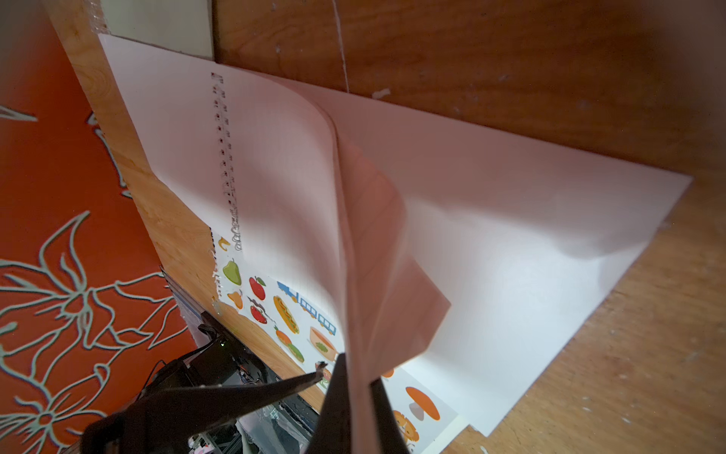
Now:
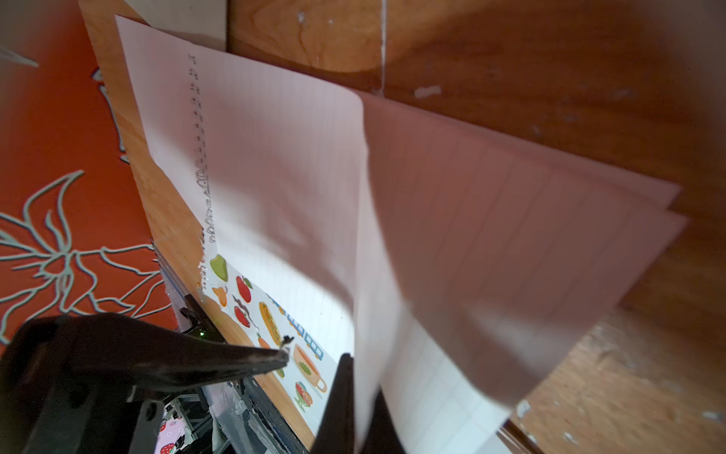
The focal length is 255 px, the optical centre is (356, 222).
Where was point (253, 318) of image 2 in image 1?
[269, 313]
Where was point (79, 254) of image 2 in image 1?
[95, 291]
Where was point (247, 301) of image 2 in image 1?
[262, 298]
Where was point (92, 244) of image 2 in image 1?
[106, 280]
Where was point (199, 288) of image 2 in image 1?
[214, 301]
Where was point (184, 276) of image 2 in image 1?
[198, 294]
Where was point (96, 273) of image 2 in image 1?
[113, 306]
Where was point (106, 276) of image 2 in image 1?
[122, 308]
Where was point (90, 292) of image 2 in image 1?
[109, 326]
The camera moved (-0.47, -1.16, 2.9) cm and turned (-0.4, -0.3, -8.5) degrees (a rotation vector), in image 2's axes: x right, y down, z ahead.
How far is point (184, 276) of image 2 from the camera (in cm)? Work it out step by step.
In image 1: (198, 294)
Lens distortion: small
Corrected for the turn = (198, 294) rotated by (0.4, 0.3, 8.5) degrees = (191, 268)
Parallax in y = 268 − 276 = -8 px, too small to triangulate
Estimated depth ≈ 45.7 cm
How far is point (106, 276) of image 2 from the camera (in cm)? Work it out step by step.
In image 1: (122, 308)
Lens distortion: small
Corrected for the turn = (122, 308) rotated by (0.4, 0.3, 8.5) degrees = (115, 270)
Parallax in x = 115 − 106 = 9 px, too small to triangulate
Estimated depth ≈ 55.3 cm
